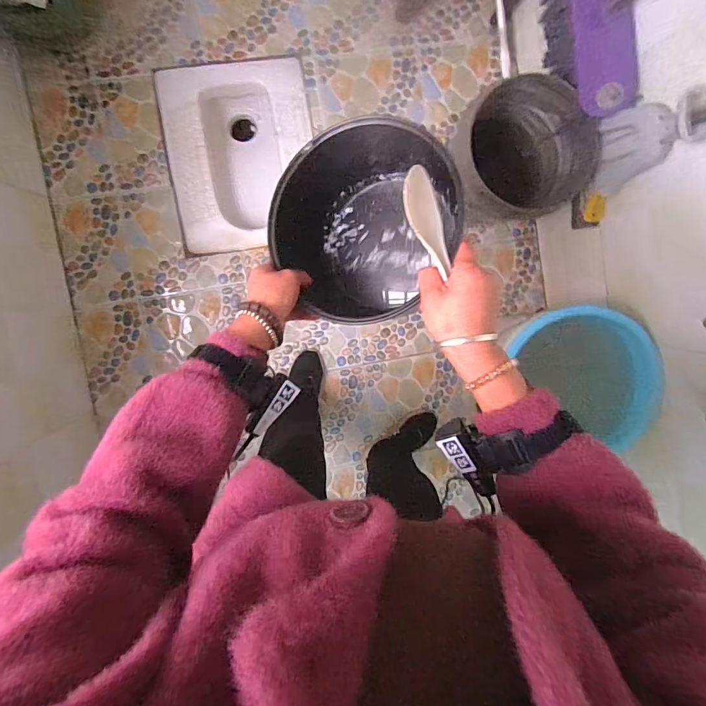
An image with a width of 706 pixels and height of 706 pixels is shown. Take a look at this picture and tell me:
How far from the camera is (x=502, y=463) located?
36.3 centimetres

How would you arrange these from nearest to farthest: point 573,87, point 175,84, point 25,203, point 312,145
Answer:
point 312,145
point 573,87
point 25,203
point 175,84

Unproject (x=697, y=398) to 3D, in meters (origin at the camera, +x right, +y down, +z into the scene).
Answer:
(0.724, 0.088, 0.879)

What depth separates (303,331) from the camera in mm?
1237

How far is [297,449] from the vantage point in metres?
1.191

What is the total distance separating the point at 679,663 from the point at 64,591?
14.09 inches

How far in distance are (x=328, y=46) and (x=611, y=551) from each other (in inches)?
53.99

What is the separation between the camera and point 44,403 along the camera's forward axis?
1016 mm

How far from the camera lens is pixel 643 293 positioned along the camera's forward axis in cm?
94.4

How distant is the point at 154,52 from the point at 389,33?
0.689 m

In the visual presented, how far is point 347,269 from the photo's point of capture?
0.583 m

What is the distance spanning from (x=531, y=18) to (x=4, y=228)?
58.09 inches

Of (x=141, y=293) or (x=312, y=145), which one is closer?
(x=312, y=145)

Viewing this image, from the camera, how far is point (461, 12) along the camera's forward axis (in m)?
1.133

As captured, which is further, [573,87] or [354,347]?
[354,347]

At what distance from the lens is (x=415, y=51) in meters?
1.133

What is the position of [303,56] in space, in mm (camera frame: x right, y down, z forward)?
(-150, -891, 1119)

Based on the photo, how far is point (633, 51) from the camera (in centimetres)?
77.6

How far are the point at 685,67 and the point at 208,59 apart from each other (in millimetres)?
1152

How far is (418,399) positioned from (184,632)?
1.120m

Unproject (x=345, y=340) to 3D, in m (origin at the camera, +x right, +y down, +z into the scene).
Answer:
(-0.024, -0.050, 1.250)

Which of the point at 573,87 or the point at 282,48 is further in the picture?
the point at 282,48

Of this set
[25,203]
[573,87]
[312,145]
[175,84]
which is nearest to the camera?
[312,145]
